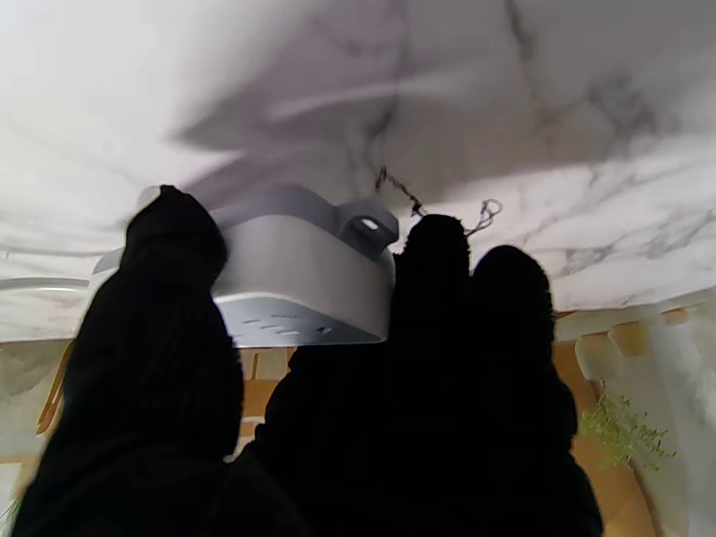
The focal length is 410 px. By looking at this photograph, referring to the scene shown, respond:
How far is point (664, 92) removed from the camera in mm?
101

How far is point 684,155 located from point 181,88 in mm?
145

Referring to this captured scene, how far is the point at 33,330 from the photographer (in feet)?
1.224

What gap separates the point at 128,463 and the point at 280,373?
0.605m

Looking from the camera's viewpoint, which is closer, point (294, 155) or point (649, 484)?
point (294, 155)

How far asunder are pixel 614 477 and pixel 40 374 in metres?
0.908

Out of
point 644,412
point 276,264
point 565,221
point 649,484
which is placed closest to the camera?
point 276,264

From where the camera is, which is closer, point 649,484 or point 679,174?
point 679,174

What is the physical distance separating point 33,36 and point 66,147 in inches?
1.48

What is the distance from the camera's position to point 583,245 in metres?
0.215

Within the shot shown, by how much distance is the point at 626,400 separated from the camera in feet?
2.267

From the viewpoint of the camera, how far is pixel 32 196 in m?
0.126

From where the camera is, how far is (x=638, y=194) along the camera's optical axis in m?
0.158

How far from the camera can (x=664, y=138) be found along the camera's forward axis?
12.1 cm

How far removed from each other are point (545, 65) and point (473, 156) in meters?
0.035

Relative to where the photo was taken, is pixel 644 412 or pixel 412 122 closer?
pixel 412 122

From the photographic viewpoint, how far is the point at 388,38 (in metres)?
0.079

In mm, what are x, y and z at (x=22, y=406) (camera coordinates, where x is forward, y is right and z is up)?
(604, -534, -218)

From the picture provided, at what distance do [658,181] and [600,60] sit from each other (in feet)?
0.266

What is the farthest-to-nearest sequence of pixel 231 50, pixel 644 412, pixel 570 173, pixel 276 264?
pixel 644 412
pixel 570 173
pixel 276 264
pixel 231 50

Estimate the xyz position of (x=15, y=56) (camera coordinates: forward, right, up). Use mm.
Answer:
(74, -65, 40)

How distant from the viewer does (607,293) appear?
35.6 centimetres

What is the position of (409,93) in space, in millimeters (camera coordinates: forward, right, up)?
(94, 11, 39)
